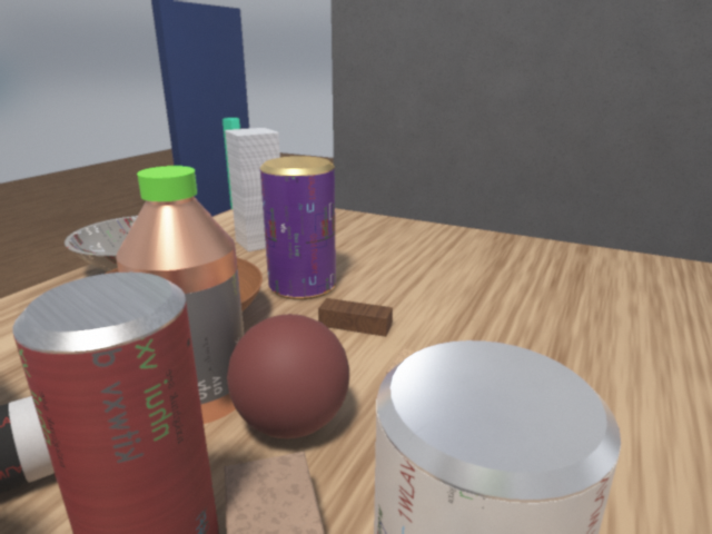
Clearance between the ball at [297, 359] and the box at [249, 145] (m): 0.269
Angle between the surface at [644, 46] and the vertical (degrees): 0
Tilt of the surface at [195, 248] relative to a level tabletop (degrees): 56
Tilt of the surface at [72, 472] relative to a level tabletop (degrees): 90
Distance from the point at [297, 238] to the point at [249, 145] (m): 0.158
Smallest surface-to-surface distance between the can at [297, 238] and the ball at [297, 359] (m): 0.131
